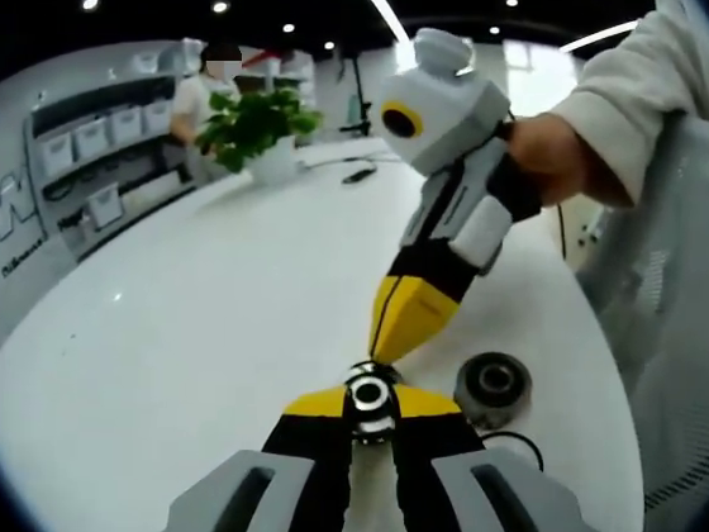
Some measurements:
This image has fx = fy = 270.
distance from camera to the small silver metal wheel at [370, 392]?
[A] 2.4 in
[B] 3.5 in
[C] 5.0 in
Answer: [C] 5.0 in
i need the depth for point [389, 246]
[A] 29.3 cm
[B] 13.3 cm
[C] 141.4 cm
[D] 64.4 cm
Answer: [A] 29.3 cm
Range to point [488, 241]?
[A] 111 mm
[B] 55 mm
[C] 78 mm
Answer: [A] 111 mm
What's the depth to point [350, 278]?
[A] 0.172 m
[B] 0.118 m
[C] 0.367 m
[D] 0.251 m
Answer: [D] 0.251 m
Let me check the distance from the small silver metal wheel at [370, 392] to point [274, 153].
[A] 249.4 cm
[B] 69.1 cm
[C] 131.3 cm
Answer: [B] 69.1 cm
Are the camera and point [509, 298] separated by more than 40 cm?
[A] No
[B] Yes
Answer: [A] No
